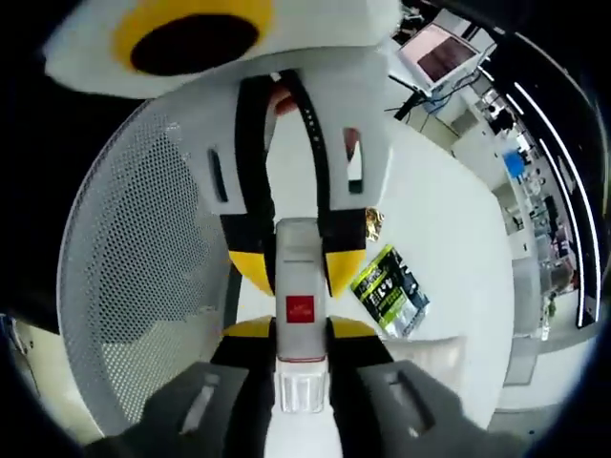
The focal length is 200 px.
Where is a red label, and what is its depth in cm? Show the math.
Position in the image: (300, 305)
Endpoints: (286, 309), (313, 309)
Apparent span = 313 − 286 = 27 px
Real span ≈ 1.4 cm
Distance from the camera = focal length × real span ÷ apparent span = 200 × 1.4 ÷ 27 = 10.4 cm
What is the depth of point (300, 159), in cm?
32.4
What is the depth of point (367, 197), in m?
0.079
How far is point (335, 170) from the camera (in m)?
0.075
